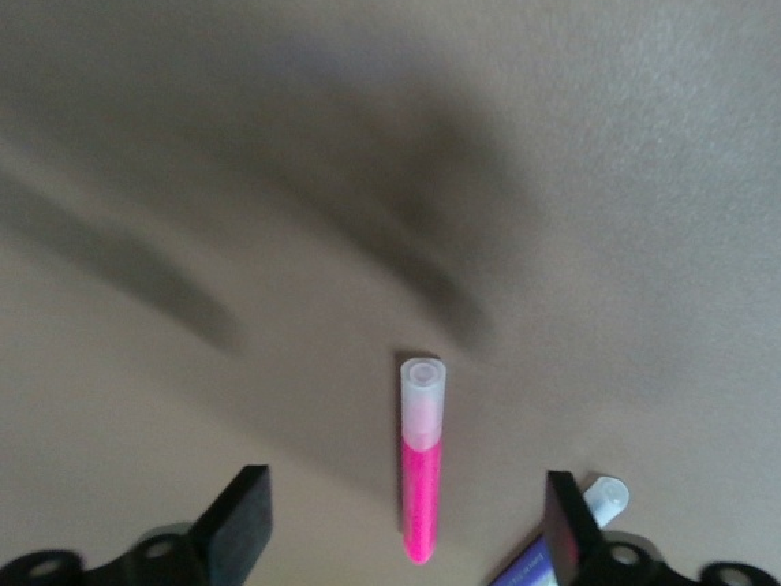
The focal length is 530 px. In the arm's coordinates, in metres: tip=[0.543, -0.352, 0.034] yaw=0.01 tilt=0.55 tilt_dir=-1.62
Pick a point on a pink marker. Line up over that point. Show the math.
Pink marker: at (421, 466)
Going straight down, the gripper lands at: (414, 427)
Offset right in the image ≈ 0.002 m
Offset up in the image ≈ -0.024 m
Image right, in the arm's axes = (cos(yaw), sin(yaw)) = (cos(0.01), sin(0.01)) = (1.000, 0.010)
Image up, in the arm's axes = (-sin(yaw), cos(yaw)) = (-0.010, 1.000)
Move = offset right × image right + offset up × image up = 0.002 × (1.000, 0.010) + (-0.024) × (-0.010, 1.000) = (0.002, -0.024) m
Goal = tip + move = (0.543, -0.352) + (0.002, -0.024) = (0.545, -0.376) m
Distance to move = √(0.002² + (-0.024)²) = 0.024 m
Already lined up (within 0.02 m)? 0.024 ≥ 0.02, so no
